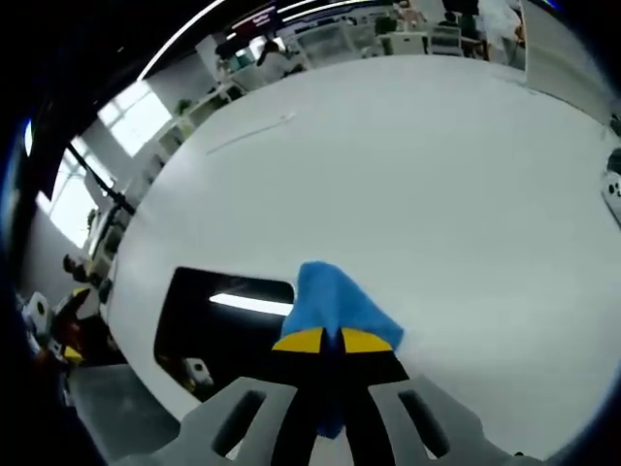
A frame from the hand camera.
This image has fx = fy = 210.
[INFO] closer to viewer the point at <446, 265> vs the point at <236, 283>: point at <446, 265>
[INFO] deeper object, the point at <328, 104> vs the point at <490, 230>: point at <328, 104>
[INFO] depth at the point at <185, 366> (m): 0.17
